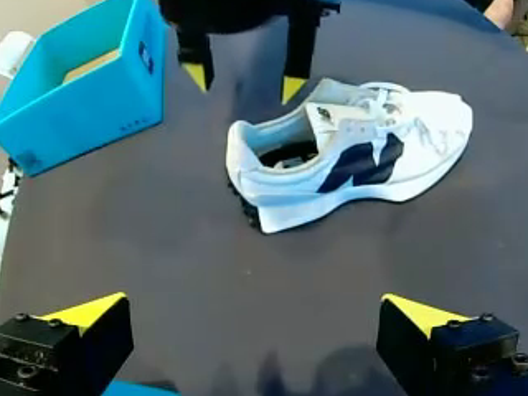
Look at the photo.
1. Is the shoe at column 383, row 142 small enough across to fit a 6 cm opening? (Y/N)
N.
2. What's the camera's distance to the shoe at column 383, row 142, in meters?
The depth is 0.327 m.
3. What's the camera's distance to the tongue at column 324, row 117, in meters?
I'd estimate 0.324 m.
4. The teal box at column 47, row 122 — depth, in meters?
Close to 0.499 m.
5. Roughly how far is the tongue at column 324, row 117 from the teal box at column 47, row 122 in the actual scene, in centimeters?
About 44.6 cm.
